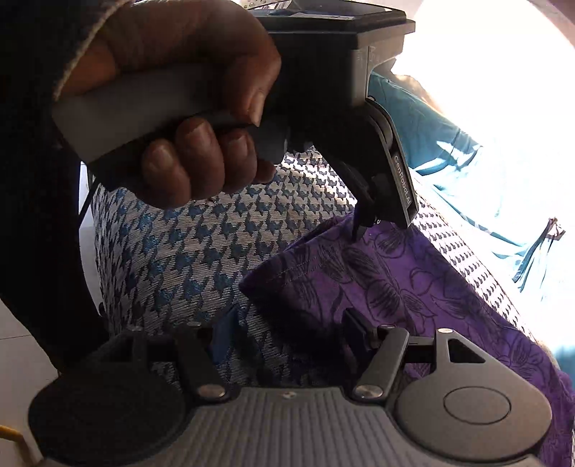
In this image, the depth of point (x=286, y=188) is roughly 0.30m.
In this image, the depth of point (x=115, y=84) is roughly 0.07m.
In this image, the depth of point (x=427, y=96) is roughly 0.56m.
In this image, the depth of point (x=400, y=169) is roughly 0.15m.
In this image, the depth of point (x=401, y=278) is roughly 0.26m.
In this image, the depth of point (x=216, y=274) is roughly 0.19m.
